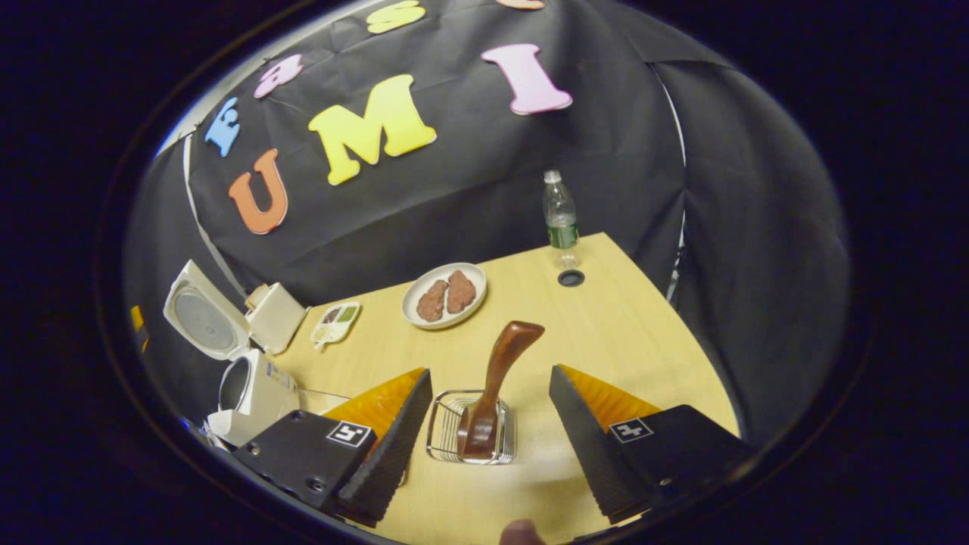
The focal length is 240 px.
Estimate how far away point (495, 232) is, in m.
0.679
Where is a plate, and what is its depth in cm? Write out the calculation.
Pixel: (435, 275)
Endpoints: (402, 312), (486, 280)
Size in pixels = √((486 − 402)² + (312 − 280)²) = 90 px
True size ≈ 20.3 cm
Depth = focal length × true size / size in pixels = 240 × 20.3 / 90 = 54.1 cm
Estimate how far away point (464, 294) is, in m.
0.507
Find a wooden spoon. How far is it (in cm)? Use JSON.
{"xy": [486, 430], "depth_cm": 18.1}
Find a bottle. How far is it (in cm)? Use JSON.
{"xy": [560, 207], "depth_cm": 40.8}
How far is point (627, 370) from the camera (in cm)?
26.1
